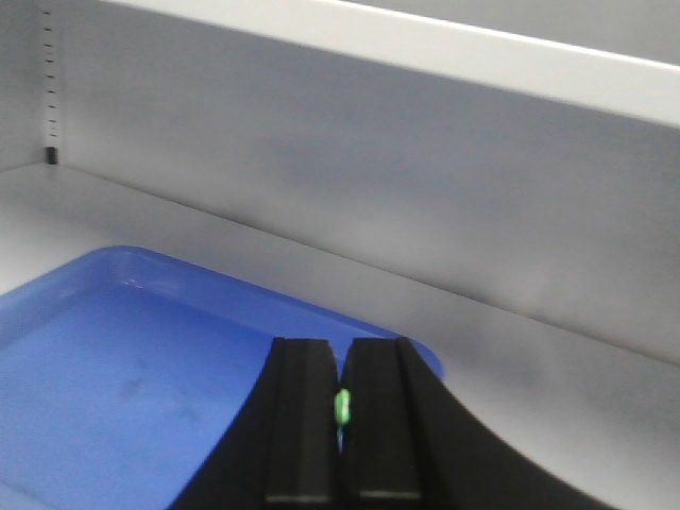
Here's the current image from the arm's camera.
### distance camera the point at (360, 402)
3.6 in or so.

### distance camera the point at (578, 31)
20.1 in or so.

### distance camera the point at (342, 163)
24.5 in or so.

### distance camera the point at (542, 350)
21.2 in or so.

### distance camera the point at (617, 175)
20.8 in or so.

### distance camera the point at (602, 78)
7.1 in or so.

